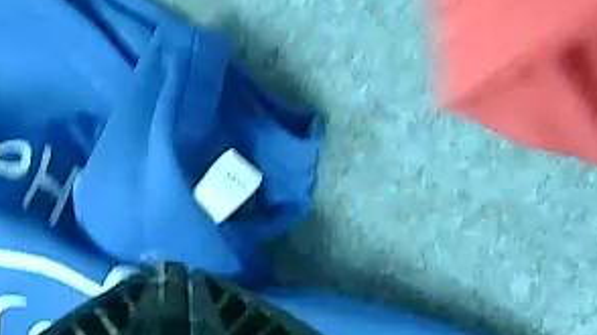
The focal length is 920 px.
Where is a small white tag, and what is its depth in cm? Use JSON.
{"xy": [228, 187], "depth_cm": 24.5}
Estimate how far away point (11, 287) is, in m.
0.269
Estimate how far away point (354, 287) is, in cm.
28.3
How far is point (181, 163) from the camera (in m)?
0.243
